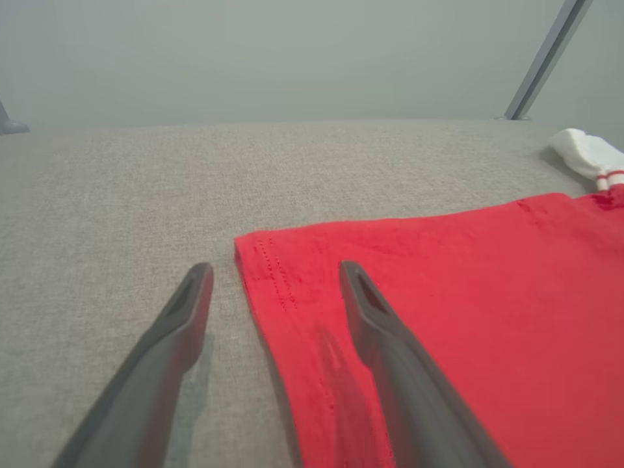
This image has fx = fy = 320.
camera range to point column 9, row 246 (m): 0.150
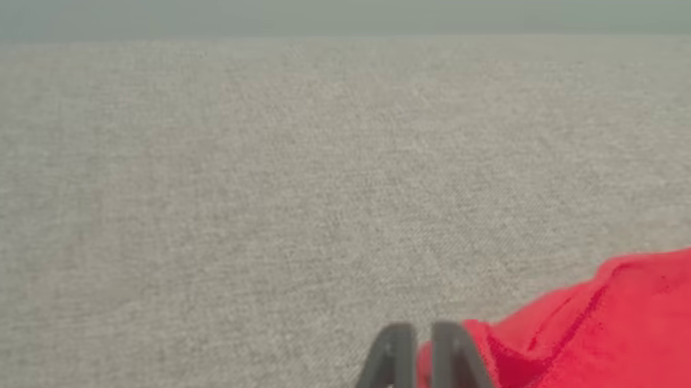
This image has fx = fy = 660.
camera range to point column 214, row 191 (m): 0.175
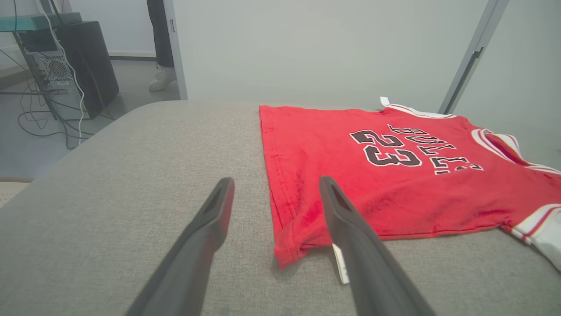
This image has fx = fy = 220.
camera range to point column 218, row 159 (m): 0.291
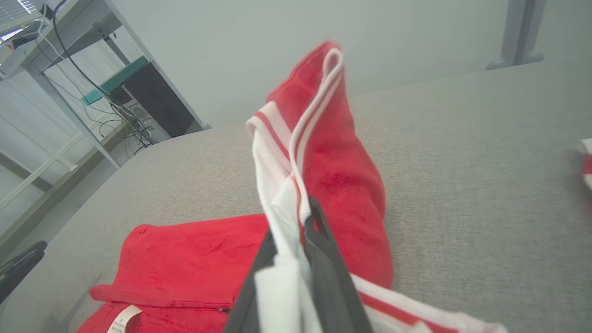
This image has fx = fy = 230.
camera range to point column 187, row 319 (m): 0.183
